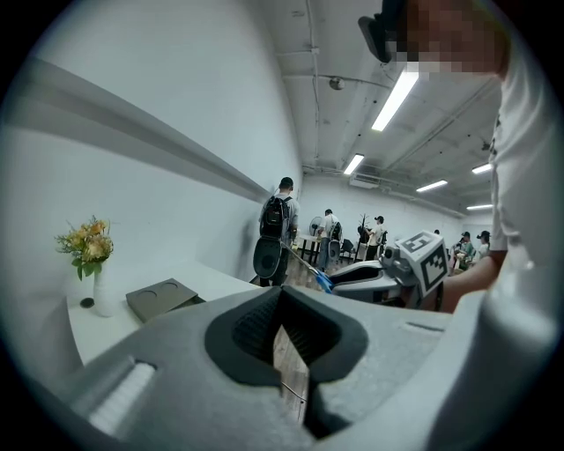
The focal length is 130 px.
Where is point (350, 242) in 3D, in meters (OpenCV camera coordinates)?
(2.189, 0.608, 3.950)

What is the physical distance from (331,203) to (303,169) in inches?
59.30

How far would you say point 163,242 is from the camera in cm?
60.8

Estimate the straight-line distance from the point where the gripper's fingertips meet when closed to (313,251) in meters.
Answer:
3.62

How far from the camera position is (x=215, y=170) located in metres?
0.91

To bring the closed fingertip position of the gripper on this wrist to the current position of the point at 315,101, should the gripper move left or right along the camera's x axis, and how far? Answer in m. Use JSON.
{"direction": "right", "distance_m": 0.497}

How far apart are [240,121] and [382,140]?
126.58 inches

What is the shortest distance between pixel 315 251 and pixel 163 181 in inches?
139.29

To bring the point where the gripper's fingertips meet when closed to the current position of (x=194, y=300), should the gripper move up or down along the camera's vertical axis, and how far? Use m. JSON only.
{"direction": "down", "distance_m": 0.281}

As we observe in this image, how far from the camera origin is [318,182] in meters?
4.41

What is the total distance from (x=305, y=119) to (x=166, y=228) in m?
2.71

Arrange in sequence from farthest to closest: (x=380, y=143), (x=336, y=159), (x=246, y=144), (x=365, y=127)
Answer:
(x=336, y=159)
(x=380, y=143)
(x=365, y=127)
(x=246, y=144)

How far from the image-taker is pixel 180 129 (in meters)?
0.43

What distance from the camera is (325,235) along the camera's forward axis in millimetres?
2919

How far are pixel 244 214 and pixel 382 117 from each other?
90.70 inches

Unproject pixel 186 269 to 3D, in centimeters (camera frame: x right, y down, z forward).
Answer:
(-59.5, 29.1, 70.7)

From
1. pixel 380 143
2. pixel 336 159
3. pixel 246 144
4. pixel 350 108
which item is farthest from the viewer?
pixel 336 159

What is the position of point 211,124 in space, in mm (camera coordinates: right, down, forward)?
(-385, -543, 580)

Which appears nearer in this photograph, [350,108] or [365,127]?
[350,108]

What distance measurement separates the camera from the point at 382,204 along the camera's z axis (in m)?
4.04

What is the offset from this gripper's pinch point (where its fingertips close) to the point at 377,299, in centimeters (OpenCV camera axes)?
(12.6, 5.3, 3.7)

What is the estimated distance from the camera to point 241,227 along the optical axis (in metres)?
1.47

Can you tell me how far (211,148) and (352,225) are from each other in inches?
178.44

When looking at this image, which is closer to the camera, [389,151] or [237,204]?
[237,204]

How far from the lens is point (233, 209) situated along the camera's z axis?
127.6 centimetres

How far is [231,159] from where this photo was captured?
2.756ft

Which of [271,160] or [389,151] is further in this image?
[389,151]
